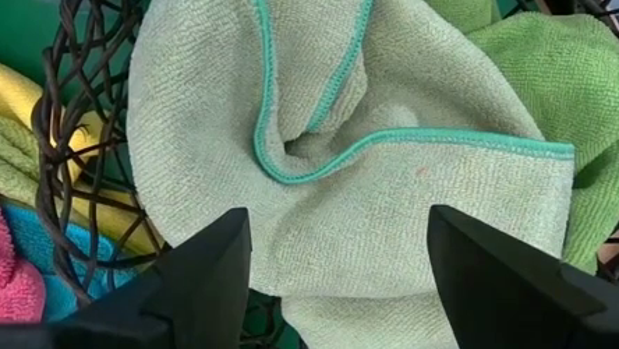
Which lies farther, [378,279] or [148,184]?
[378,279]

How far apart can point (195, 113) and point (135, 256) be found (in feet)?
0.386

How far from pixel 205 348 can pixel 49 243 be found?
0.211 meters

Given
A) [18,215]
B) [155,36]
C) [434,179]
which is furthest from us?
[18,215]

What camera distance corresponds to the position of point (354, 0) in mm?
185

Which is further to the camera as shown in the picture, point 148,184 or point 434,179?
point 434,179

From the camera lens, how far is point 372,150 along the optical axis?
8.09 inches

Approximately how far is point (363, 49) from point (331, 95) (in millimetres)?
33

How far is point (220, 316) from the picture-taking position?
7.9 cm

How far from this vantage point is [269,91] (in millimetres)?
178

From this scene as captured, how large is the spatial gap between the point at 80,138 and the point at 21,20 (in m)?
0.079

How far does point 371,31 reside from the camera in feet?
0.691

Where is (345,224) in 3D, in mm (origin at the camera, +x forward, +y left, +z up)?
(204, -16, -22)

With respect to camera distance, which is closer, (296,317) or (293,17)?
(293,17)

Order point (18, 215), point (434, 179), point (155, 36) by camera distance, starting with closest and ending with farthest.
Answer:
point (155, 36) < point (434, 179) < point (18, 215)

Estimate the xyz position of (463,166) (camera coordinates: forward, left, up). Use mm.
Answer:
(195, -65, 3)

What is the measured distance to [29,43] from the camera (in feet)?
0.825

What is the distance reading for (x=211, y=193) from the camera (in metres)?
0.177

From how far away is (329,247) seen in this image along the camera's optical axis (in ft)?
0.669

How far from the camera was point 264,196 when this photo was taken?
0.196 m

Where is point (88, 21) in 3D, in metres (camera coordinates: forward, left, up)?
(0.175, 0.088, 0.061)

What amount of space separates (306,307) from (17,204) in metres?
0.163

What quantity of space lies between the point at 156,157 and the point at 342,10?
9.4 centimetres
